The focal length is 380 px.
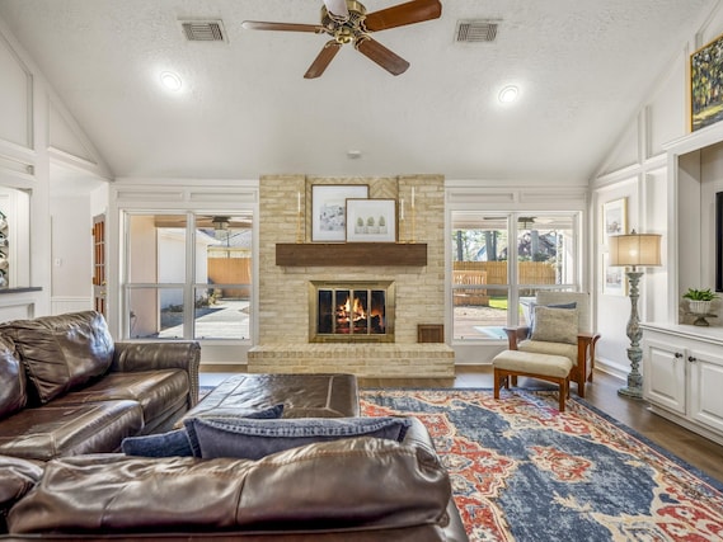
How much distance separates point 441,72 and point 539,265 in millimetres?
2841

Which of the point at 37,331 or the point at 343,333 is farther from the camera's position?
the point at 343,333

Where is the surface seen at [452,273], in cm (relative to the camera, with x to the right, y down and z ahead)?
(123, 3, 505)

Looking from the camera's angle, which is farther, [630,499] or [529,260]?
[529,260]

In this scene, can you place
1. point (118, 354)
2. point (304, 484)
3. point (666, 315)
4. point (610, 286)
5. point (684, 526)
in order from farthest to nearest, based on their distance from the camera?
point (610, 286) > point (666, 315) > point (118, 354) > point (684, 526) > point (304, 484)

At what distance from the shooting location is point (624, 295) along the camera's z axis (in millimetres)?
4252

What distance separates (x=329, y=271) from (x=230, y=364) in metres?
1.77

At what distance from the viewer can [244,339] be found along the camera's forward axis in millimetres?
5037

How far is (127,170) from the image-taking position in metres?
4.78

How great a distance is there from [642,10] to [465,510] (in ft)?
13.2

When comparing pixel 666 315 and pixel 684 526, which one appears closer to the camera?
pixel 684 526

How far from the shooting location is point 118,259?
16.4 ft

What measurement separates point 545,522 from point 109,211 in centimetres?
557

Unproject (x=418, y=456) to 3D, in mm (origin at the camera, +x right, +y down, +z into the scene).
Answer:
(123, 398, 812)

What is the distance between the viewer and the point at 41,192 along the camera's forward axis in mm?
3716

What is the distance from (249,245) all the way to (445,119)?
115 inches

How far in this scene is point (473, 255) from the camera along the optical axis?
16.7 feet

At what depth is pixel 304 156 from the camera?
182 inches

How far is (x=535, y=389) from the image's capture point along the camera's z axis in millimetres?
3847

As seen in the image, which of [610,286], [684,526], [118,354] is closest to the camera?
[684,526]

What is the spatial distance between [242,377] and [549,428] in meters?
2.37

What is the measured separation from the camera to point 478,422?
3.06 m

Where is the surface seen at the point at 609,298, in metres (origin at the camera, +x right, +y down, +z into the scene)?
(2.96, 0.33, 4.50)
